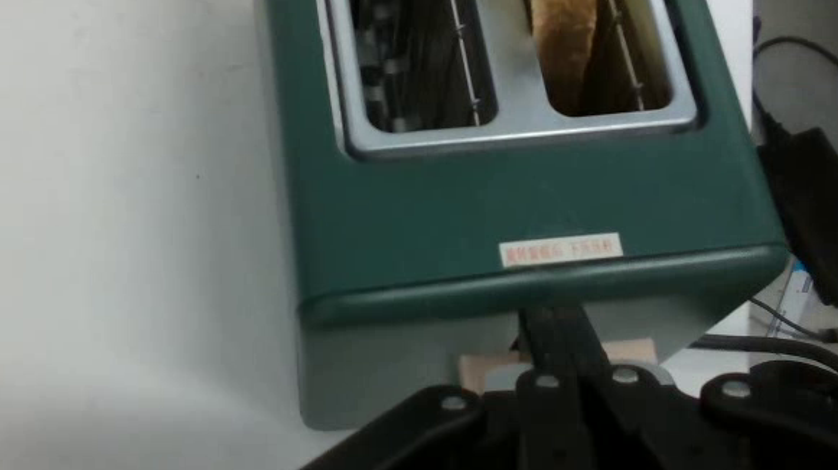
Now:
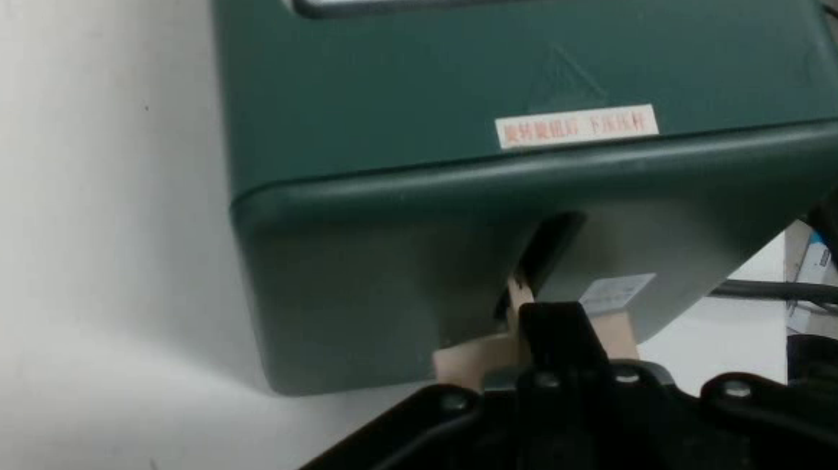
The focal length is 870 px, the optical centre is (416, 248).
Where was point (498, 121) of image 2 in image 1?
[501, 245]
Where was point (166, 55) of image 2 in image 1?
[213, 129]
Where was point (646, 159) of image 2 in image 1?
[613, 273]
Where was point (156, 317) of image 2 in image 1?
[205, 361]
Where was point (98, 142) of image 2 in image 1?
[155, 205]
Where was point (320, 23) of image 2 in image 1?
[367, 165]
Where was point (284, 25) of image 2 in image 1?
[340, 165]
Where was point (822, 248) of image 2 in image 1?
[805, 276]
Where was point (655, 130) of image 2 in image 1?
[620, 252]
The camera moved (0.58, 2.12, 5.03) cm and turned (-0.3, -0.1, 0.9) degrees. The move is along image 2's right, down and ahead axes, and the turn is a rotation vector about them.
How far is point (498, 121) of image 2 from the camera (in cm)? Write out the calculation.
Match in image 1: (501, 245)
Lens distortion: small
Corrected for the turn = (501, 245) rotated by (0.3, 0.1, -0.9) degrees = (502, 239)
Disparity in y = 239 - 121 = 118 px
Pixels from centre = 239 - 248 = -9 px
Depth = (focal length × move down - pixels from centre × move ahead) / disparity = (870 × 2.12 - (-9) × 5.03) / 118 = (1844.4 - (-45.27)) / 118 = 1889.67 / 118 = 16.0 cm
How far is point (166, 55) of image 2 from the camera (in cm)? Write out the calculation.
Match in image 1: (213, 129)
Lens distortion: small
Corrected for the turn = (213, 129) rotated by (0.3, 0.1, -0.9) degrees = (213, 128)
Disparity in y = 128 - 55 = 73 px
Pixels from centre = 128 - 248 = -120 px
Depth = (focal length × move down - pixels from centre × move ahead) / disparity = (870 × 2.12 - (-120) × 5.03) / 73 = (1844.4 - (-603.6)) / 73 = 2448 / 73 = 33.5 cm
